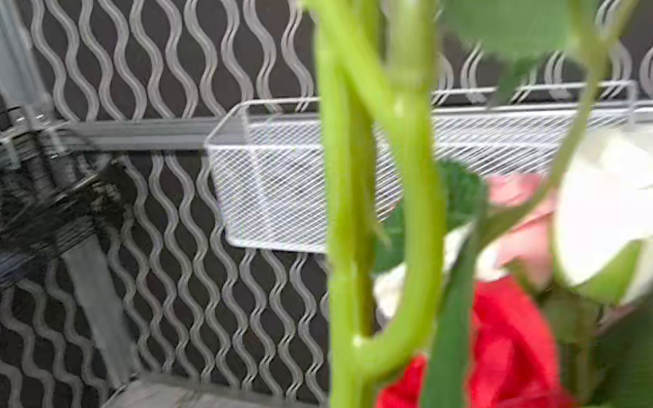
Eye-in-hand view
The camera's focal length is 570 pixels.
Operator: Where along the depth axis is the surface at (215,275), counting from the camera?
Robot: 842 millimetres.
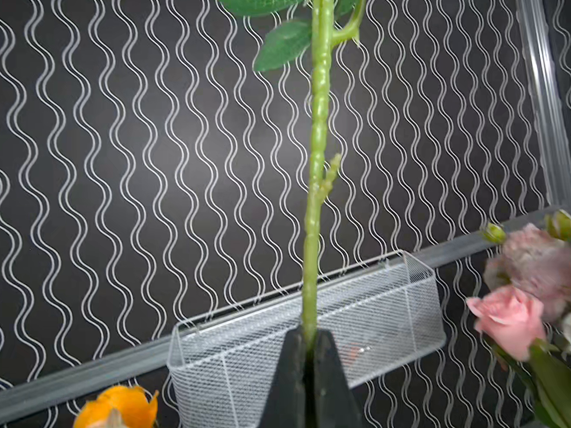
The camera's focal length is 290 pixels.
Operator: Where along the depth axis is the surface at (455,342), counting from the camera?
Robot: 608 millimetres.
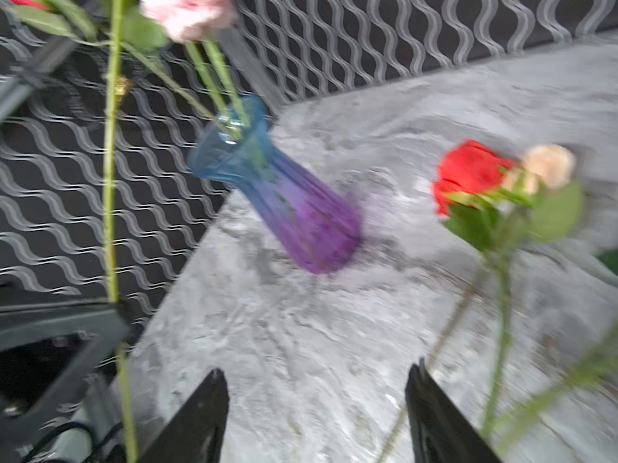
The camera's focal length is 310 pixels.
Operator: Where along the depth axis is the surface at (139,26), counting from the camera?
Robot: 282 millimetres.
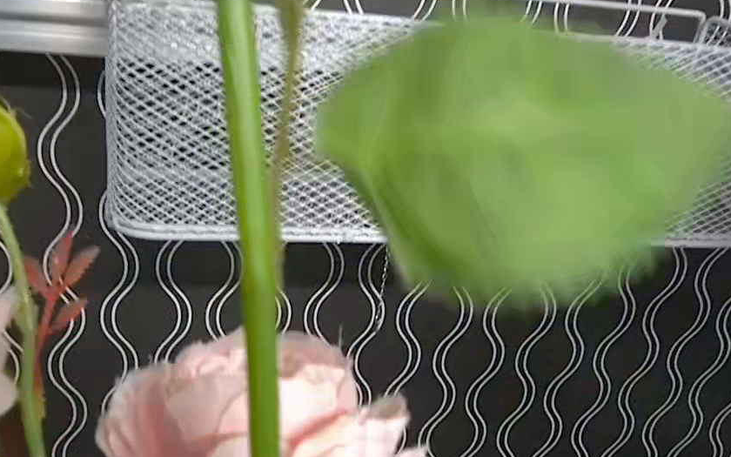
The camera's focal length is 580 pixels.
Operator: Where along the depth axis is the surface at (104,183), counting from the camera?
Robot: 394 millimetres.
